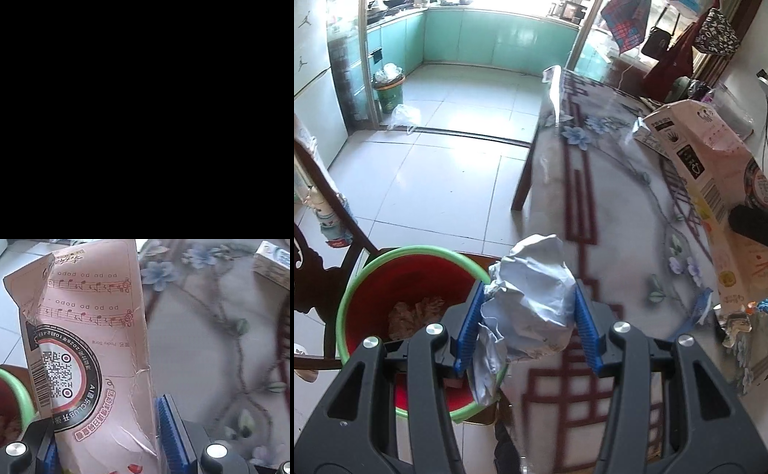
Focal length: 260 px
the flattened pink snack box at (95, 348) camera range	9.8 cm.
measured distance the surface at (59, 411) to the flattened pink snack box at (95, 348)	2.7 cm.
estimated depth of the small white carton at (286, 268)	35.7 cm.
